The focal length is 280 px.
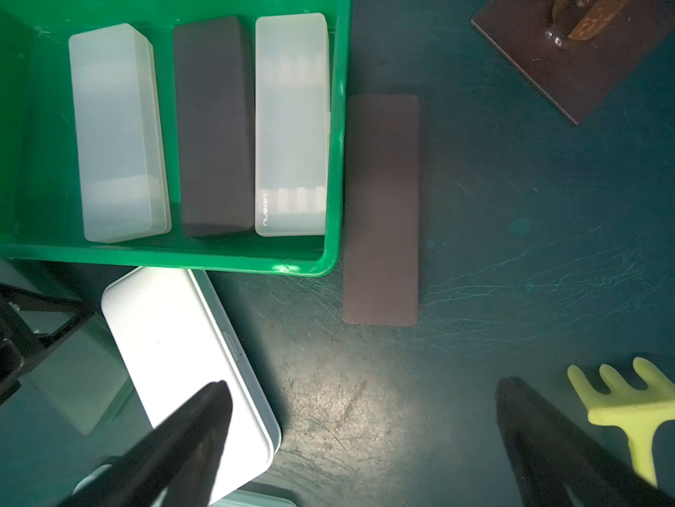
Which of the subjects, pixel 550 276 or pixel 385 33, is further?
pixel 385 33

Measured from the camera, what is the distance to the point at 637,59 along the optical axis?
0.245 m

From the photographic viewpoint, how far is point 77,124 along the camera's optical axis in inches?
11.33

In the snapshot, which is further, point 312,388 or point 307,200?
point 312,388

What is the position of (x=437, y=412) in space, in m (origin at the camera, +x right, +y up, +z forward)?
(0.095, -0.138, 0.265)

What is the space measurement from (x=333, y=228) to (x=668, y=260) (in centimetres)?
31.0

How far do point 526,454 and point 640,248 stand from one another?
28.4 cm

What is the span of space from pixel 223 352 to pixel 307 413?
96 mm

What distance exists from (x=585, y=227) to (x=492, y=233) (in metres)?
0.086

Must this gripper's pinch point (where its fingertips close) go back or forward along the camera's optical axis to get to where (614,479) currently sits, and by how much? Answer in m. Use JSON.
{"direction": "back", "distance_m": 0.041}

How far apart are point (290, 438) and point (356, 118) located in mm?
288

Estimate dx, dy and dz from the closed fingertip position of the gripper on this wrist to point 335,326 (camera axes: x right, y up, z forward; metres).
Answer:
(-0.008, -0.019, 0.182)

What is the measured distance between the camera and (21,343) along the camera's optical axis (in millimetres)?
211

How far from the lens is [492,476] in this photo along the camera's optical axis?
0.844 feet

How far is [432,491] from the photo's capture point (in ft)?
0.867

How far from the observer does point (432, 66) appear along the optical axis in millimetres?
271

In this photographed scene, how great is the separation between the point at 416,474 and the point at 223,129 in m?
0.347

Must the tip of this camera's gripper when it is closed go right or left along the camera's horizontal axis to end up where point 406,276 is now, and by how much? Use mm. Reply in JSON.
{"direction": "right", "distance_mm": 54}

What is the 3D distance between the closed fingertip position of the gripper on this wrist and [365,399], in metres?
0.196

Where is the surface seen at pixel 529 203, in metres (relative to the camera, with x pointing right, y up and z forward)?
(0.184, 0.045, 0.257)

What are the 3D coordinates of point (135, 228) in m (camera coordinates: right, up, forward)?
(-0.186, 0.022, 0.278)

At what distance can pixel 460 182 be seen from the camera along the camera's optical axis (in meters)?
0.266

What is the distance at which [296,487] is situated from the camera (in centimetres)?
28.1

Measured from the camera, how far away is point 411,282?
0.808ft
